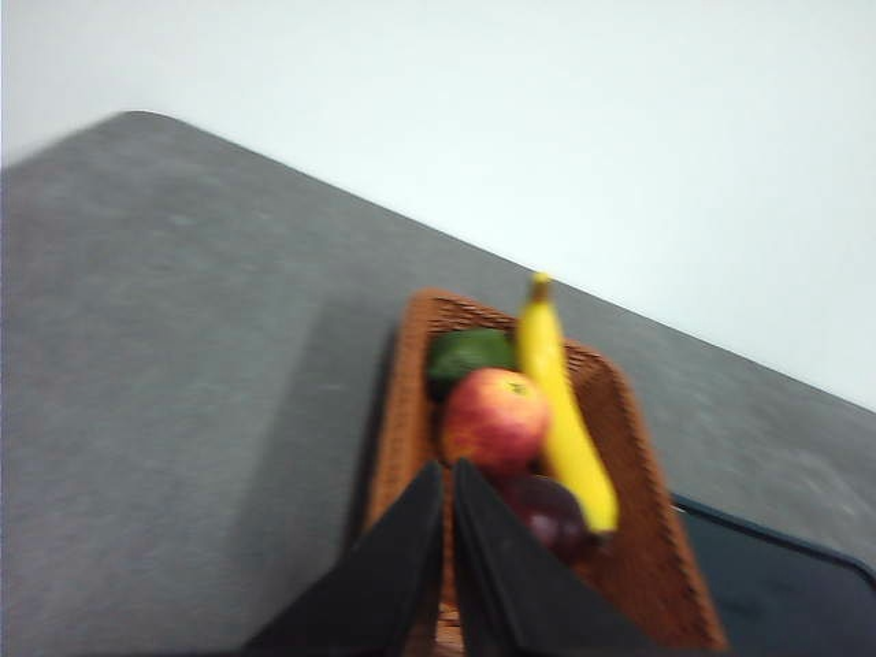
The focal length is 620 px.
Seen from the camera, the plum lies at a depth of 13.1 inches.
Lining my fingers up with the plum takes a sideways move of 2.1 inches right.
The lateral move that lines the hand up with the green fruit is 0.6 inches right.
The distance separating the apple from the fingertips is 10.2 inches.
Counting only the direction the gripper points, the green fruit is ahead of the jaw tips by 11.9 inches.
